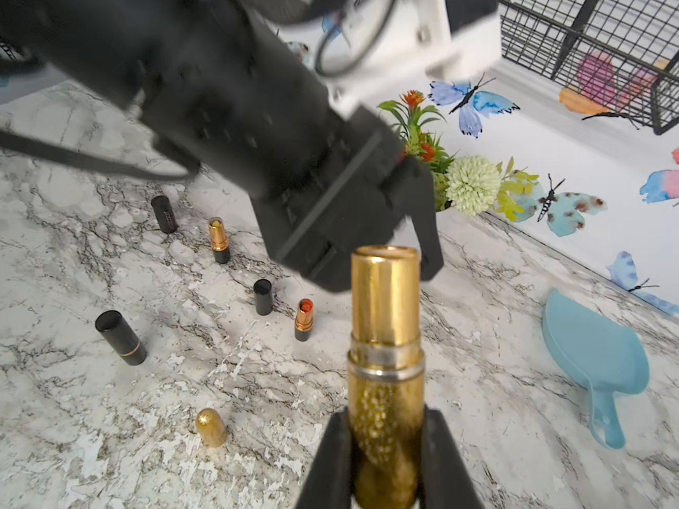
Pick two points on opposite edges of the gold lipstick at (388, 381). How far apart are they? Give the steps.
Actual span ≈ 1.7 cm
Endpoints: (348, 381), (423, 381)
Span in pixels = 423 − 348 = 75 px
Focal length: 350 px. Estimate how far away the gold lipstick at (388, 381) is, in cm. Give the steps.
Depth = focal length × actual span ÷ span in pixels = 350 × 1.7 ÷ 75 = 7.9 cm
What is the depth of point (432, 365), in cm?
41.8
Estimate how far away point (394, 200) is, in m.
0.136
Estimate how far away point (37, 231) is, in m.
0.408
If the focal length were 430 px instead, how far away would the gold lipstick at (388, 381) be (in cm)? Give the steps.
Depth = focal length × actual span ÷ span in pixels = 430 × 1.7 ÷ 75 = 9.7 cm
